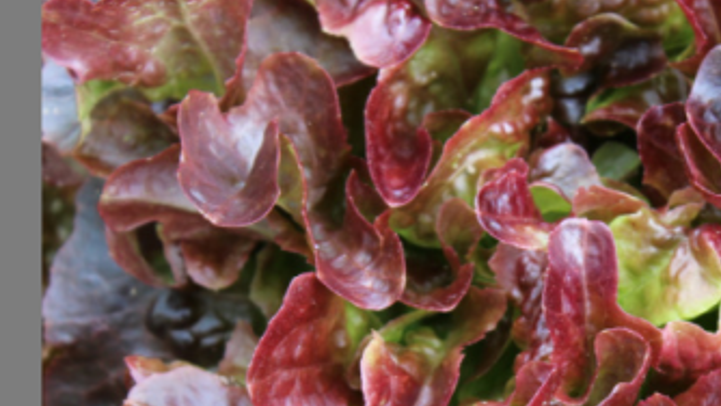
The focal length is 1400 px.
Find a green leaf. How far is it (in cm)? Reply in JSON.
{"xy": [665, 266], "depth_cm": 32.5}
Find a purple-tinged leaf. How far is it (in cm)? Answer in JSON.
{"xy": [91, 353], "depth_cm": 38.4}
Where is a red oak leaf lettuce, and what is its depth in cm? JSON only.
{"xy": [495, 370], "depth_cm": 34.6}
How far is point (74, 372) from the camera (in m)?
0.385
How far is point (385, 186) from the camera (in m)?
0.332
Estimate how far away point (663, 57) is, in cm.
35.5
